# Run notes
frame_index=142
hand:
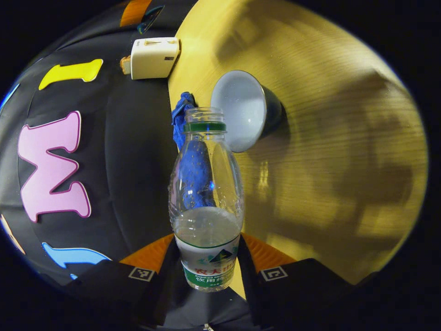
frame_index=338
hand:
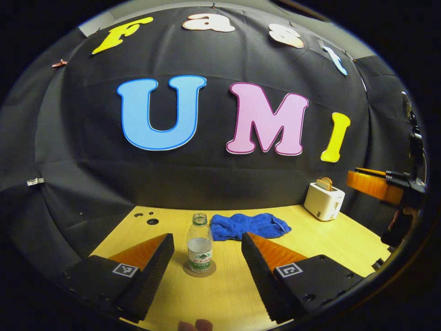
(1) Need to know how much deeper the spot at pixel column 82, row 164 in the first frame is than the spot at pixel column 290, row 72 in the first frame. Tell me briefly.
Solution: Something like 5.9 inches.
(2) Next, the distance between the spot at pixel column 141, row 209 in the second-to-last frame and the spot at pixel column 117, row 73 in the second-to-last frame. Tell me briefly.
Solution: Somewhere around 20.1 inches.
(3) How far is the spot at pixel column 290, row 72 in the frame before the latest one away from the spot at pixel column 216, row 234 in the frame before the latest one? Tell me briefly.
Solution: Roughly 7.0 inches in a straight line.
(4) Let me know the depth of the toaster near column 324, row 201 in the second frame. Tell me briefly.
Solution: It's 21.0 inches away.
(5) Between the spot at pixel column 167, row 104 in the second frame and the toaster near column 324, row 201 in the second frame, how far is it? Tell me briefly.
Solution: Just about 30.8 inches.
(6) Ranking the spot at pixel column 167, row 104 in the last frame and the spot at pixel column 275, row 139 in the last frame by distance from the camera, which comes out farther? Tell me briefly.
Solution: My answer is the spot at pixel column 275, row 139 in the last frame.
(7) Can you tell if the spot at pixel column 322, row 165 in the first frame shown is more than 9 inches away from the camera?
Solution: no
